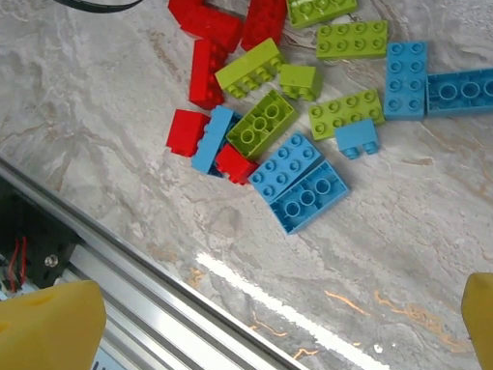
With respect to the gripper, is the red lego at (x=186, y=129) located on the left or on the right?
left
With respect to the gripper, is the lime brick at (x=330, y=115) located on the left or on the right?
right
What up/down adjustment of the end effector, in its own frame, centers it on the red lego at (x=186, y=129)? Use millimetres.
down by 62 mm
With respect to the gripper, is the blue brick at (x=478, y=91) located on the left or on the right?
right
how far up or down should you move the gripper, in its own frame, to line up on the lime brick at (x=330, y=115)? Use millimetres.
down by 41 mm
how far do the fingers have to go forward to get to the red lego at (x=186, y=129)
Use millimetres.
265 mm
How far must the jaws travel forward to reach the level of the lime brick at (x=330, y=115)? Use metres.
0.247 m
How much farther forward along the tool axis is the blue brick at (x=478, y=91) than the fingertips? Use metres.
0.210 m
